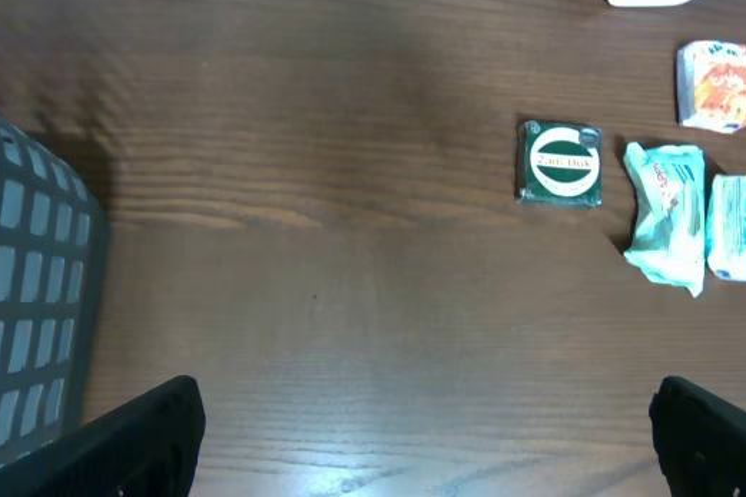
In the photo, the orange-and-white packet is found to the right of the gripper.
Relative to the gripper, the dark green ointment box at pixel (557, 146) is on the right.
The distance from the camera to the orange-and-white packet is 39.3 centimeters.
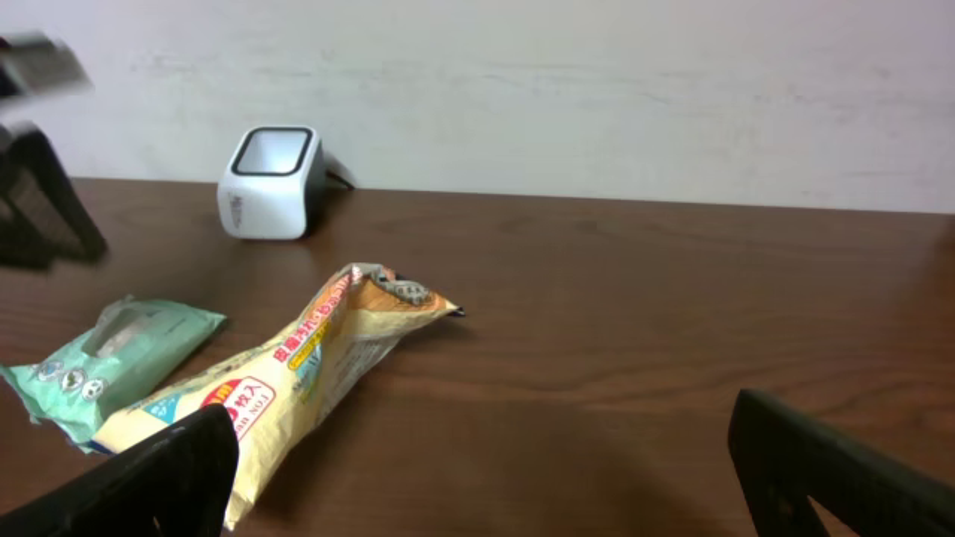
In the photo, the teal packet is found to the left of the gripper.
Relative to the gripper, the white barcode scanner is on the left.
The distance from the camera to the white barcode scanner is 47.5 centimeters.
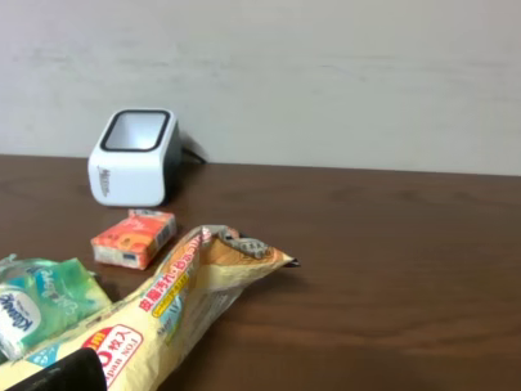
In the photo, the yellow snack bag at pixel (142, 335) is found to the left of the gripper.
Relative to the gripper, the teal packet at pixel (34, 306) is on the left.
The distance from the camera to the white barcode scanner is 47.0 centimeters.
